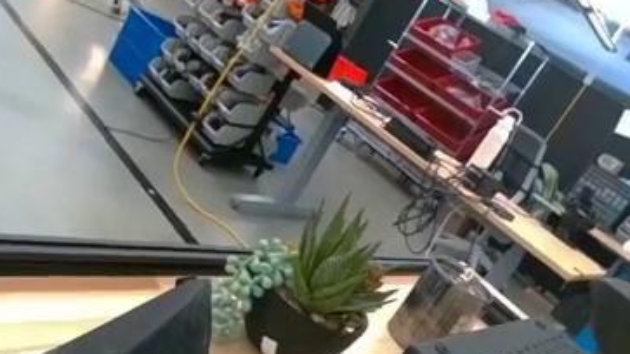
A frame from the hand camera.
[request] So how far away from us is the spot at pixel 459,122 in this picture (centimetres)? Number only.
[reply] 408.3
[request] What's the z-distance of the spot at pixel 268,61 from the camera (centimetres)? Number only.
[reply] 320.5
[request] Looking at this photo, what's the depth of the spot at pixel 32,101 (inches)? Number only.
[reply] 111.7
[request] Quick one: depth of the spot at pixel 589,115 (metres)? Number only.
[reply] 4.210
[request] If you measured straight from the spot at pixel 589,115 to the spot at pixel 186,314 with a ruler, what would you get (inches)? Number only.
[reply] 183.8
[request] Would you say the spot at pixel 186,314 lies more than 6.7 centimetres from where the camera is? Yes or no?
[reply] Yes
